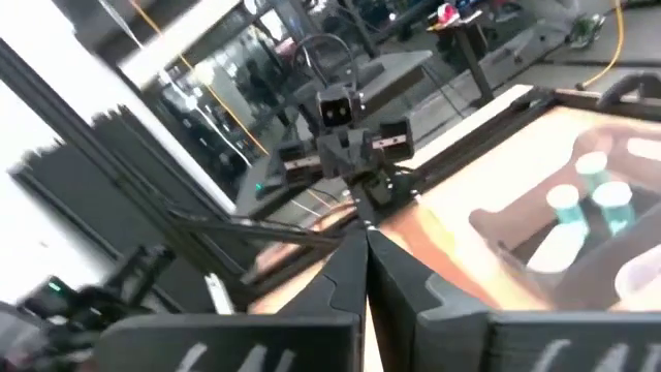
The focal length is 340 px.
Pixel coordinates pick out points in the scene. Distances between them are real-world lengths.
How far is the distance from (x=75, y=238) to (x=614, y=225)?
315.4 centimetres

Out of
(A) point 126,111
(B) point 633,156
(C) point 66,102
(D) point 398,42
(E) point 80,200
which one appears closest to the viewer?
(B) point 633,156

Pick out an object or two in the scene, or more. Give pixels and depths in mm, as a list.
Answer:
- bluish bottles [569,211]: 356 mm

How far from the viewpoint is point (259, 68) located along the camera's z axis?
3.310 meters

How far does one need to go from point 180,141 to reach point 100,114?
0.712 metres

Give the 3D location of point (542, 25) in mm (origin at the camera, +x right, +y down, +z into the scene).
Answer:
(1795, -1403, 2917)

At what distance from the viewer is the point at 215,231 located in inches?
24.66

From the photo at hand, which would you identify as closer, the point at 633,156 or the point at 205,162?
the point at 633,156

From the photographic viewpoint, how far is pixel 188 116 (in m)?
3.390

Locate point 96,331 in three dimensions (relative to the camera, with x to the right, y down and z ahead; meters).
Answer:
(-0.439, 0.265, 0.600)

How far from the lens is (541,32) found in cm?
298.4

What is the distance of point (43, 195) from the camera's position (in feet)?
7.997

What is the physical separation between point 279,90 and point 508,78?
6.930 feet

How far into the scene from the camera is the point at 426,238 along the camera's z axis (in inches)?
21.26

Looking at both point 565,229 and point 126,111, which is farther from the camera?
point 126,111

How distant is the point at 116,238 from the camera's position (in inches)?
100.38

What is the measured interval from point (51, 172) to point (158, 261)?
7.712ft

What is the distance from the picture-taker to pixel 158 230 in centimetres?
60.7
